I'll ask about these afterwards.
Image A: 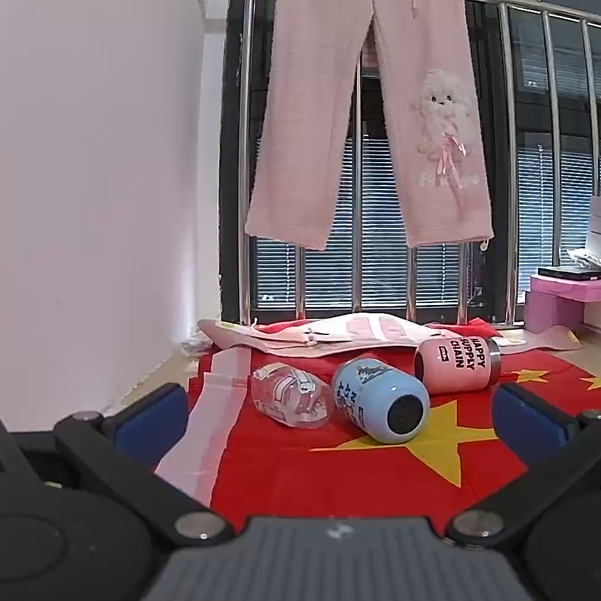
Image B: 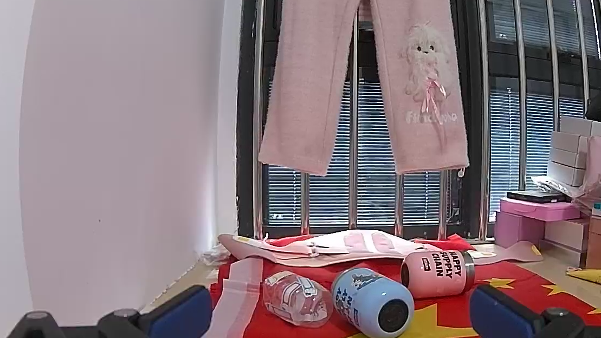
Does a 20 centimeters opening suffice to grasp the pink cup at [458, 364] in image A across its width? Yes
